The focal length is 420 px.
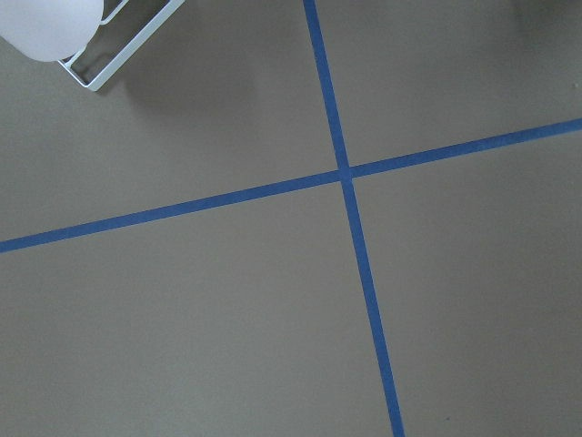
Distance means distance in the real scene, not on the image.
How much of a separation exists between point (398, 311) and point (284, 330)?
3.97 inches

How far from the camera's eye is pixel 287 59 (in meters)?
0.366

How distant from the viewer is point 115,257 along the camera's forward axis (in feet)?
1.242

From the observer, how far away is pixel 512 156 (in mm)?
358

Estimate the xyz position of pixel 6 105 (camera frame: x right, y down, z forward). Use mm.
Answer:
(-258, -105, 381)

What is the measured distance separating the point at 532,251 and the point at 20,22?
0.411 metres

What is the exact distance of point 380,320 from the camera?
1.203 feet

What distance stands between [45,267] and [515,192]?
0.418m

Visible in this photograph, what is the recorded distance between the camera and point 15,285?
384 millimetres

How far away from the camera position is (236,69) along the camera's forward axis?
1.210 ft

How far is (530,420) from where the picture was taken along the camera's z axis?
1.186 ft

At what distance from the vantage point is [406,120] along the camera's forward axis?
362 millimetres

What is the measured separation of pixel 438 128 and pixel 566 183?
11.7 cm

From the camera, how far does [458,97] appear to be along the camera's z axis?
35.9 cm

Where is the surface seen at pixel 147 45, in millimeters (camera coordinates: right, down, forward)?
(-127, -154, 373)

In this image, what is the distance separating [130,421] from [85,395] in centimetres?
4.8

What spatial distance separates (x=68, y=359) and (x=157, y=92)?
25.3cm

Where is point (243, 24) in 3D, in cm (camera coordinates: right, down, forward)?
(-4.2, -17.1, 36.8)
